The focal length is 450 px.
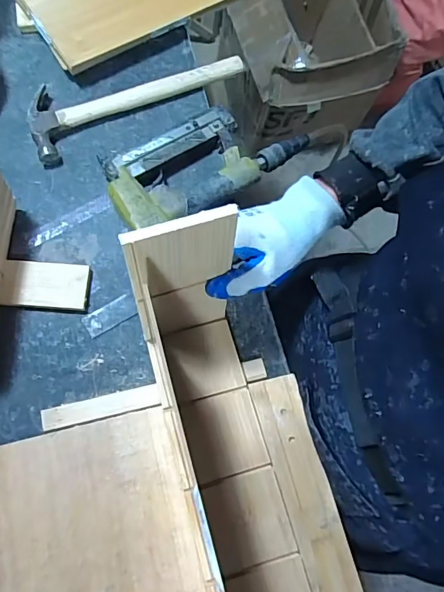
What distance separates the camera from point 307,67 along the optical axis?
117.2 centimetres

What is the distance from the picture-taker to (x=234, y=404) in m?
0.462

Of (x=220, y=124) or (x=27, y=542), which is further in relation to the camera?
(x=220, y=124)

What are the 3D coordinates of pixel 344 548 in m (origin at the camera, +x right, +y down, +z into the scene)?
(0.109, 0.228, 0.441)

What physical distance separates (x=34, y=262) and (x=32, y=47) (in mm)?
321

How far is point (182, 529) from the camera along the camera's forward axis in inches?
17.04

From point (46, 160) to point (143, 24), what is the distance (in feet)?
0.762

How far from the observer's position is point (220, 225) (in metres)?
0.329

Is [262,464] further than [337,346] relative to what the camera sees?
Yes

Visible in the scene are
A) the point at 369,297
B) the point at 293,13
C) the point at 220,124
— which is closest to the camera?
the point at 369,297

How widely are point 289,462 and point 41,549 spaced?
0.799 ft

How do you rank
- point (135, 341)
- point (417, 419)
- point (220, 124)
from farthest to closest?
1. point (220, 124)
2. point (135, 341)
3. point (417, 419)

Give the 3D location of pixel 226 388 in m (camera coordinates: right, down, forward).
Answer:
(0.002, 0.092, 0.466)

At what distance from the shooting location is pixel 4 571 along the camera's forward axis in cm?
40.4

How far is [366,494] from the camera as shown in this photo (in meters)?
0.397

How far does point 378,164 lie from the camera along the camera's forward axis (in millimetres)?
387

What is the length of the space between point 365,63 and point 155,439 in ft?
3.745

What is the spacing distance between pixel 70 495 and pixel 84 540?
4.0cm

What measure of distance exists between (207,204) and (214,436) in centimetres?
25.3

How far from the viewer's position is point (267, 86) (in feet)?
3.997

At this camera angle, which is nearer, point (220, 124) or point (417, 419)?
point (417, 419)

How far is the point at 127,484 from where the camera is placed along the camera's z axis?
1.425 ft

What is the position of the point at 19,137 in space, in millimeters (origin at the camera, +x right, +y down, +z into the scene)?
(-259, -203, 535)
